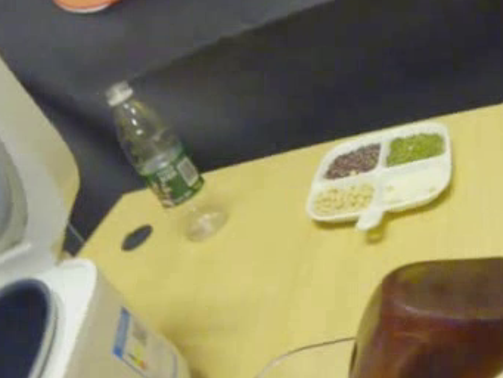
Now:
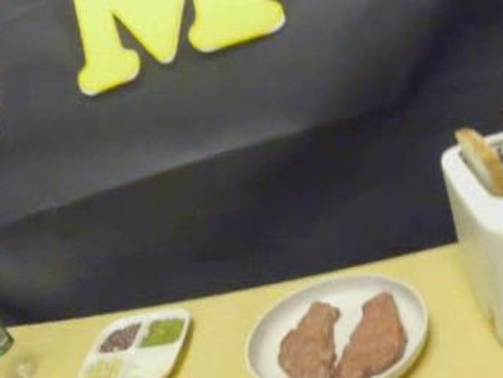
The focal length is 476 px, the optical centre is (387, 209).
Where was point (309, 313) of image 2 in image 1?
out of view
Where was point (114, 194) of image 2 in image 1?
[327, 14]
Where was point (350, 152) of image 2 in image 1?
out of view
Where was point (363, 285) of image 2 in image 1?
out of view
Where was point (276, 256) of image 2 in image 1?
out of view
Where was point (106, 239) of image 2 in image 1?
[311, 68]
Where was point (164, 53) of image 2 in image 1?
out of view
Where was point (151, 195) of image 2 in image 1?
[374, 15]
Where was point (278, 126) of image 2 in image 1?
out of view
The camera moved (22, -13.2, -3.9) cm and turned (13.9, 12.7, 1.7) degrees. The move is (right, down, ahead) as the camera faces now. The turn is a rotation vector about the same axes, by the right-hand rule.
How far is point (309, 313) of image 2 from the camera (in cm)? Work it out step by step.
In image 1: out of view, so can't triangulate
Depth by eye: about 55.2 cm
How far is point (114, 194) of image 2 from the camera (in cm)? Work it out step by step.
In image 1: (327, 14)
Lens distortion: too large to triangulate
Depth by eye: about 71.5 cm
